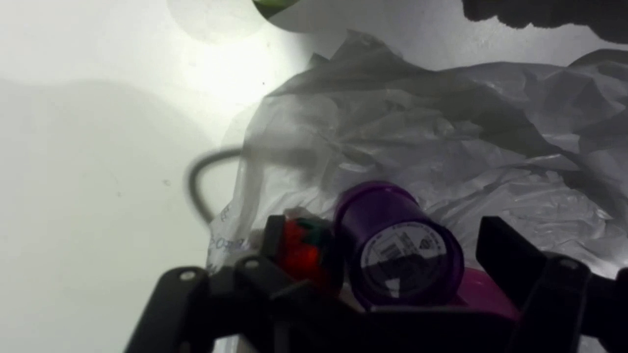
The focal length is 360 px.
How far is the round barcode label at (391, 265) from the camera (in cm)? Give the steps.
Real size: about 3.6 cm
Endpoints: (364, 279), (443, 240)
Apparent size = sqrt((443 - 364)^2 + (279 - 240)^2) = 88 px
Depth = focal length * real size / apparent size = 360 * 3.6 / 88 = 14.7 cm
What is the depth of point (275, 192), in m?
0.182
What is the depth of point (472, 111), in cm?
16.0
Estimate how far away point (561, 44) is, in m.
0.186
